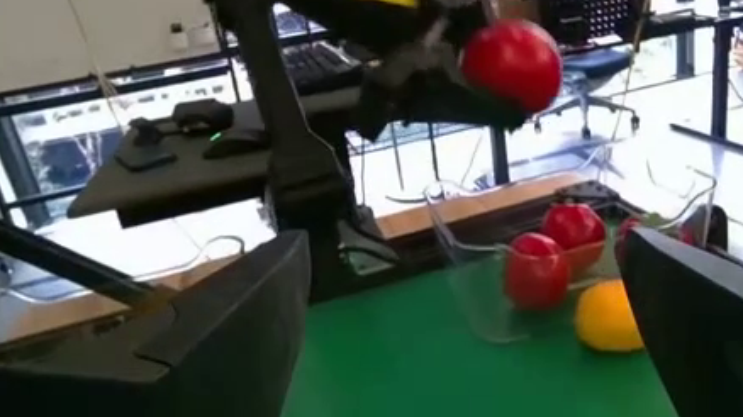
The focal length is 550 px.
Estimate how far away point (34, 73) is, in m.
2.71
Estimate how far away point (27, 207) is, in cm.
294.4
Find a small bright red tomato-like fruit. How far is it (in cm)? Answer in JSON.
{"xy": [574, 226], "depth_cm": 55.5}
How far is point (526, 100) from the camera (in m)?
0.35
